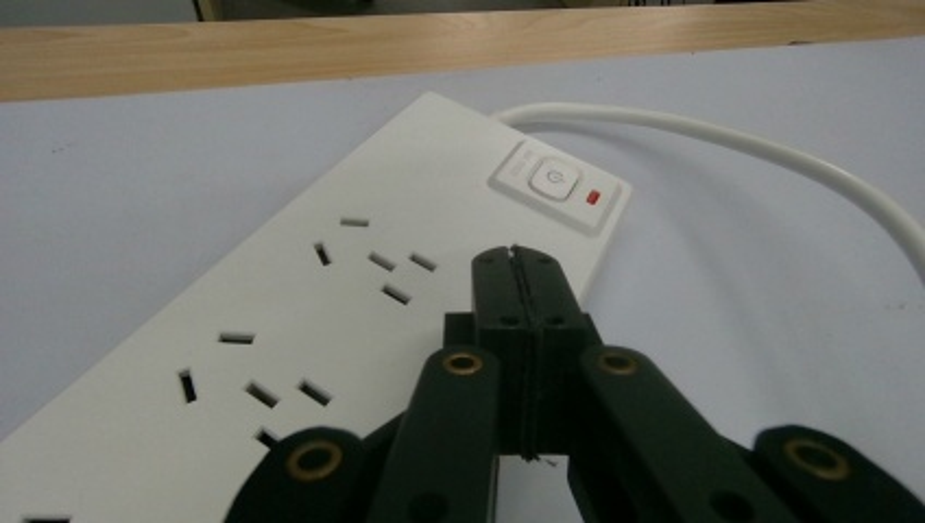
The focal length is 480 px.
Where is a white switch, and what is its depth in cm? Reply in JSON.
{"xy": [553, 179], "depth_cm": 15.4}
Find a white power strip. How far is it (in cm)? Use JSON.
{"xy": [291, 343], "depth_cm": 11.0}
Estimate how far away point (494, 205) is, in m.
0.147
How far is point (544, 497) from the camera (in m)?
0.119
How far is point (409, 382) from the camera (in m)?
0.109
